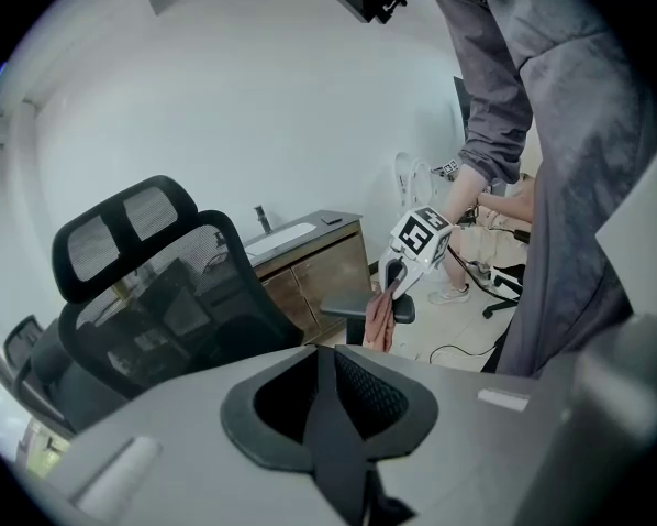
In this photo, of point (300, 186) and point (359, 193), the more distant one is point (359, 193).
In camera coordinates, point (301, 325) has a depth of 845 millimeters.
Between point (456, 318) and point (431, 242), the nearer to the camera turns out to be point (431, 242).
The straight-line distance between point (301, 325) and point (359, 193) is 1015 millimeters.
How much farther point (232, 135) is than point (385, 291) from the camera: 410 millimeters.
